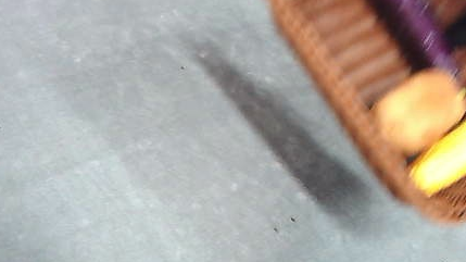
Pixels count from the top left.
Measure the brown potato at 419,111 to the yellow corn at 464,146, straight line.
[A] 3.3cm [B] 4.7cm
[B] 4.7cm
the brown potato at 419,111 how wide
[A] 12.6cm [B] 6.1cm
[B] 6.1cm
depth of the brown potato at 419,111
[A] 115.3cm [B] 188.3cm [C] 43.2cm [D] 70.6cm
[C] 43.2cm
Give the depth of the yellow corn at 464,146 relative to the camera.
[A] 42.3cm [B] 29.7cm
[A] 42.3cm
